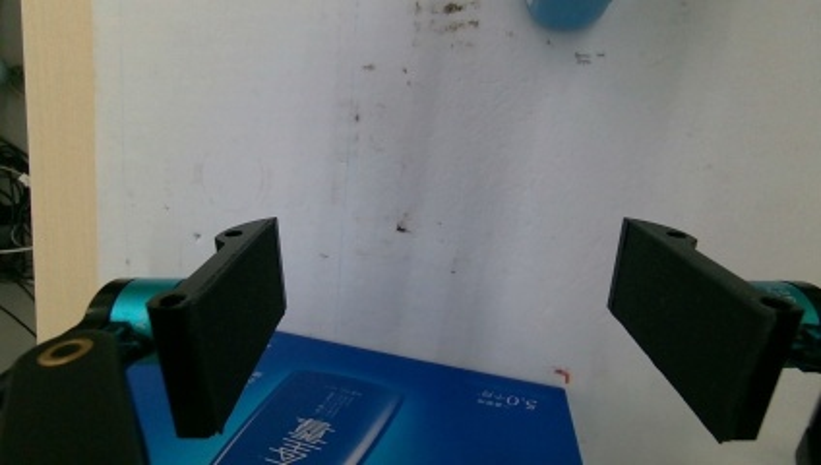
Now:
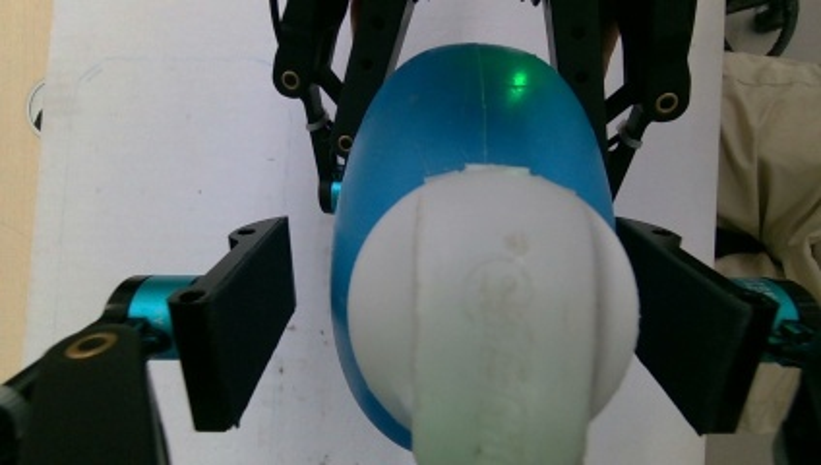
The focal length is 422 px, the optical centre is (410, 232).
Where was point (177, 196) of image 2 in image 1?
out of view
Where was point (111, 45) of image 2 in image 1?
out of view
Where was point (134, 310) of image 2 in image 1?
on the gripper
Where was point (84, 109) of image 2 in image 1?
out of view
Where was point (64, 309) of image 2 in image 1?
[129, 59]
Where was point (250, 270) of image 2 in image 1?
on the gripper
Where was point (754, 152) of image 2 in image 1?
out of view
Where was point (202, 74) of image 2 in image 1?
out of view
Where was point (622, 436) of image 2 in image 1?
[781, 194]
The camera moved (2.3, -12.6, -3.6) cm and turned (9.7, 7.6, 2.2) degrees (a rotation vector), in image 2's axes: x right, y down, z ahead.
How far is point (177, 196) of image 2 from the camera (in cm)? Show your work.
In image 1: out of view, so can't triangulate
Depth by eye ≈ 31.8 cm
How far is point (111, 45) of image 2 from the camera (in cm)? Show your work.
In image 1: out of view, so can't triangulate
Depth by eye ≈ 32.7 cm
